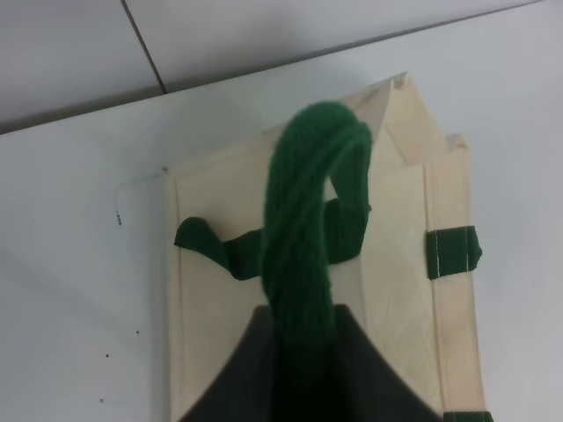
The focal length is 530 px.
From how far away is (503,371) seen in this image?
1.574ft

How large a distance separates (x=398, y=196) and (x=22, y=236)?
0.356 m

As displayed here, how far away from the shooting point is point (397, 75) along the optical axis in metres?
0.542

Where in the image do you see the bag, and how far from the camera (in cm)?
(396, 265), 46.9 cm

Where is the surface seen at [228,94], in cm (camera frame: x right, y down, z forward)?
(-5.9, -12.3, 54.5)

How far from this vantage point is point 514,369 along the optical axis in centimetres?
48.0

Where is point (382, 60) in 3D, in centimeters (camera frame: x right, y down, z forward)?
(9.9, -16.0, 55.5)

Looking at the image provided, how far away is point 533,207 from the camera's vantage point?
51.7cm

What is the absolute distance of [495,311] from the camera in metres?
0.493

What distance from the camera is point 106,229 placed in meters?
0.513

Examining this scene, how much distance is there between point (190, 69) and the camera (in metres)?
0.588

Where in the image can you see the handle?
[308,229]

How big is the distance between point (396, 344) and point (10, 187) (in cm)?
39.1

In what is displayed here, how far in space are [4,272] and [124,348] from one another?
0.135 metres

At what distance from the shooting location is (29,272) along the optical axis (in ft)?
1.650

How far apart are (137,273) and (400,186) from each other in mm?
258
